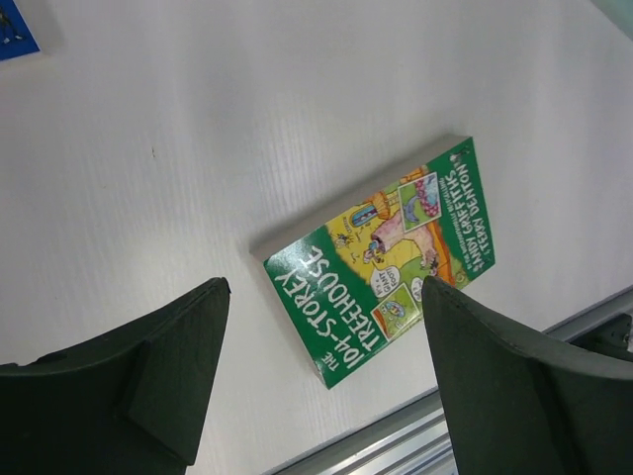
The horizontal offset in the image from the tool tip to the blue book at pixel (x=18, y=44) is 14 cm to the left.
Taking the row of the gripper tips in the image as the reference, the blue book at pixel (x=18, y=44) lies above it.
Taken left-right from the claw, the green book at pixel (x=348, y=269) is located 2 cm to the right.
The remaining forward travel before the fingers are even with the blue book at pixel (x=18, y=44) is 10 cm.
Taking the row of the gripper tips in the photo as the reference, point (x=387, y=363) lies below it.
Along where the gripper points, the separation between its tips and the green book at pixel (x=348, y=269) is 9 cm.
